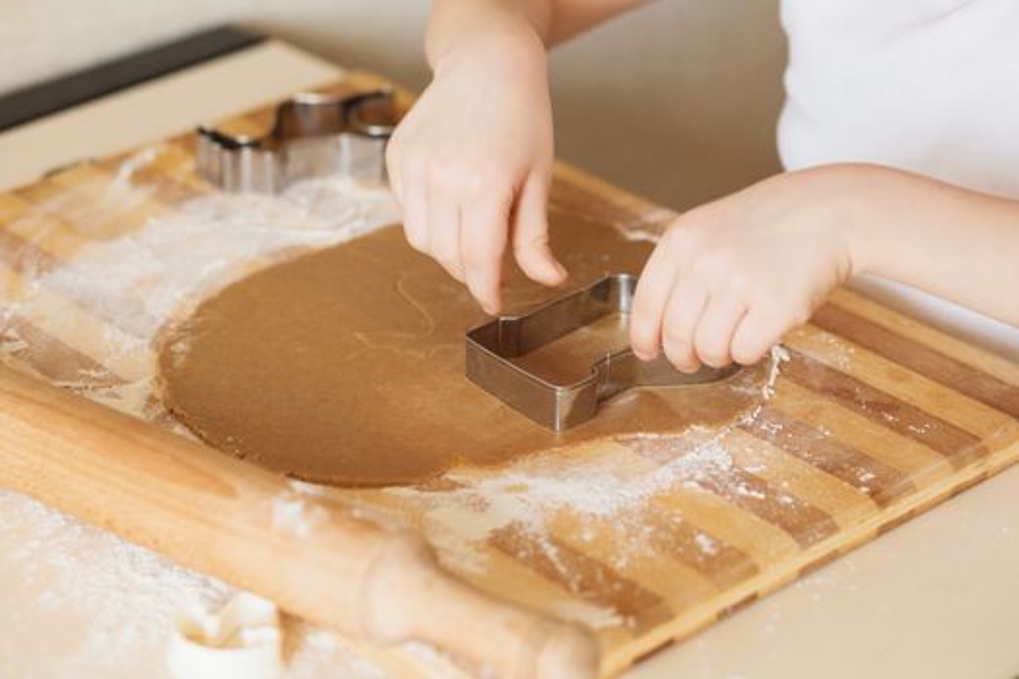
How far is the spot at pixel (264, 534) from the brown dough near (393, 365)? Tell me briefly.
Straight line: 0.159 m.
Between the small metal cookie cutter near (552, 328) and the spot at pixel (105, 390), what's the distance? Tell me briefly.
roughly 0.177 m
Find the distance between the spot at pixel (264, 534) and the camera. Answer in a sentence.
It's roughly 0.823 m from the lens.
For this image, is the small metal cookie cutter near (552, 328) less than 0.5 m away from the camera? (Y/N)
N
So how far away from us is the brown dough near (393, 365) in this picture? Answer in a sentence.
It's roughly 0.968 m from the lens.
